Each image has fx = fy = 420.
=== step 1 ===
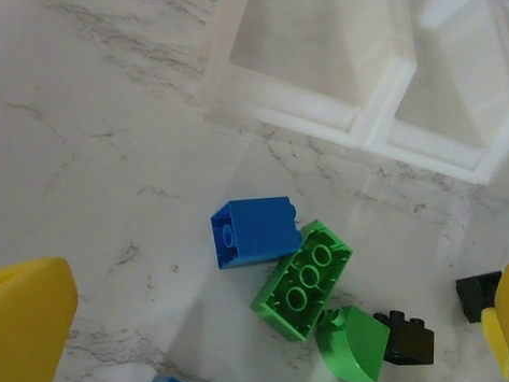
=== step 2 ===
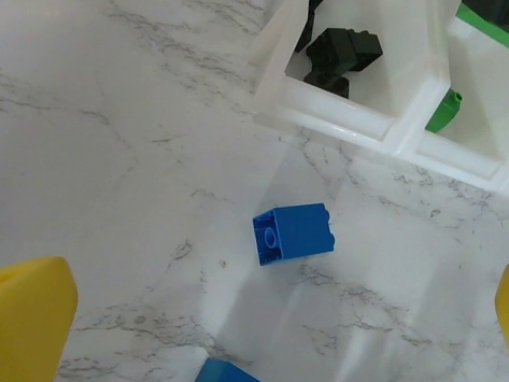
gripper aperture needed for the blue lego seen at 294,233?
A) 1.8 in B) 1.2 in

B) 1.2 in

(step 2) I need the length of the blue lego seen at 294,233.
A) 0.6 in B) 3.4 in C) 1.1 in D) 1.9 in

D) 1.9 in

